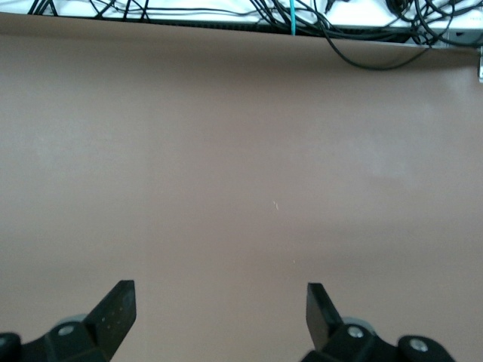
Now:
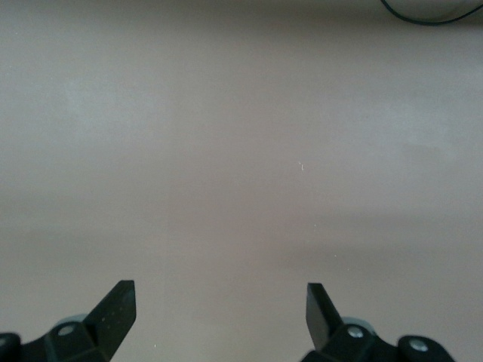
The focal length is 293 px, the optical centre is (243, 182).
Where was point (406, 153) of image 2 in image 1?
[372, 185]
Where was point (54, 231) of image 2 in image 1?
[27, 291]
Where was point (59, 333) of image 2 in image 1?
on the gripper
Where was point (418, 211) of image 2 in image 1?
[389, 239]
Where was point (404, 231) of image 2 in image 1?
[379, 260]
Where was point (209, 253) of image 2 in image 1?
[191, 298]
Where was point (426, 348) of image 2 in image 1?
on the gripper
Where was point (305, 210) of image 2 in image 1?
[283, 247]
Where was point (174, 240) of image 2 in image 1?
[155, 289]
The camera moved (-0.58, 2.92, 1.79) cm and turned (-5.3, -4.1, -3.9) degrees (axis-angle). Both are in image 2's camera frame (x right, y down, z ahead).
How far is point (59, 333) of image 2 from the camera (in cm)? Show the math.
Same point in image 1: it moves with the camera, so can't triangulate
Estimated depth ≈ 10.2 cm
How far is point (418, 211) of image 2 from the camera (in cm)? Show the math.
Same point in image 1: (389, 239)
Lens distortion: small
Without the rotation = (389, 239) rotated by (5.3, 4.1, 3.9) degrees = (410, 224)
Disparity in y = 224 - 211 = 13 px
Pixels from centre = 224 - 182 = 42 px
Depth = (focal length · move down - pixels from centre · move ahead) / disparity = (293 · 2.92 - 42 · 1.79) / 13 = (855.56 - 75.18) / 13 = 780.38 / 13 = 60.0 cm
